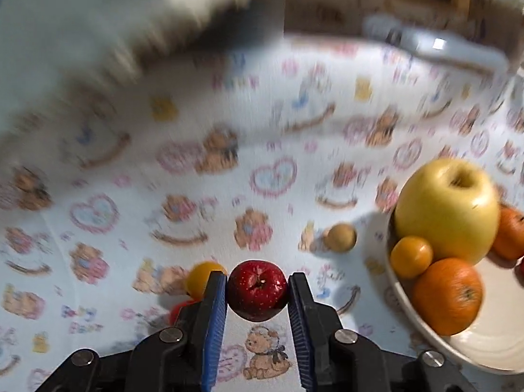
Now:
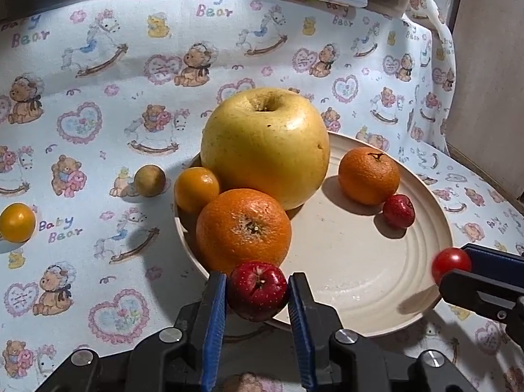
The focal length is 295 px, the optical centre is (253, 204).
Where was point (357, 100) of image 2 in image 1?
[487, 153]
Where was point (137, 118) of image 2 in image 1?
[328, 174]
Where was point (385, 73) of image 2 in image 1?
[508, 127]
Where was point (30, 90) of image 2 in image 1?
[229, 140]
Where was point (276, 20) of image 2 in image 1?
[446, 86]
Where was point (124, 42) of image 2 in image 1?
[333, 102]
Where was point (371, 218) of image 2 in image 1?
[512, 270]
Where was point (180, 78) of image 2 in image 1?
[370, 138]
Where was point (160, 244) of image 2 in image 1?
[364, 301]
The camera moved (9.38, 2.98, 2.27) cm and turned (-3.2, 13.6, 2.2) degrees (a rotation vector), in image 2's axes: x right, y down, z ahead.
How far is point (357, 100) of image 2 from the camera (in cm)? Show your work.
Same point in image 1: (487, 153)
Lens distortion: too large to triangulate
Depth ≈ 30.6 cm
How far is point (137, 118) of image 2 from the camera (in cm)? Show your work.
Same point in image 1: (328, 174)
Lens distortion: too large to triangulate
Depth ≈ 20.9 cm
